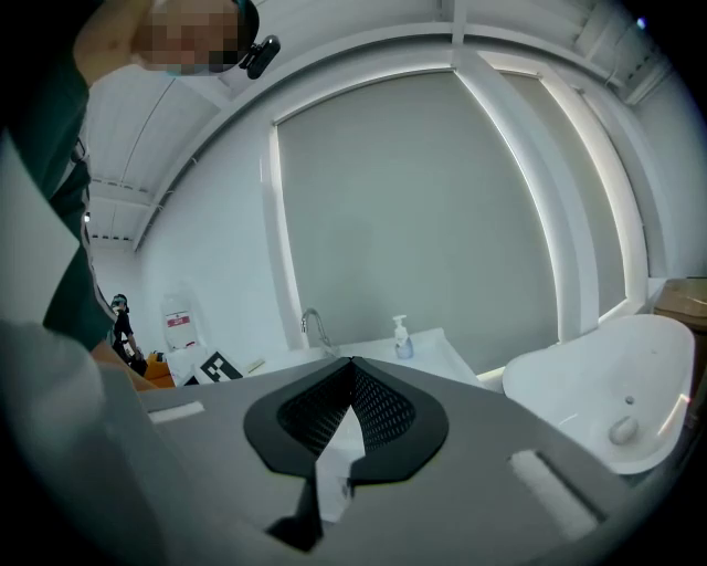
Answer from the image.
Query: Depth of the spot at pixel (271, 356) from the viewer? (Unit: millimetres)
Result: Looks like 832mm.
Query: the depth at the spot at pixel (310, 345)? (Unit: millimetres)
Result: 983mm, roughly.
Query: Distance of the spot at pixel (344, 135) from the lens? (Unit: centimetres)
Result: It's 89.1cm away.
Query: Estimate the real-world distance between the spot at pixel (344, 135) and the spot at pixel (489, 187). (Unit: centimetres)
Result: Around 93.9cm.
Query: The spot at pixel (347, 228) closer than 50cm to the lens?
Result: no
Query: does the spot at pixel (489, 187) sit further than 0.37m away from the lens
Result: yes
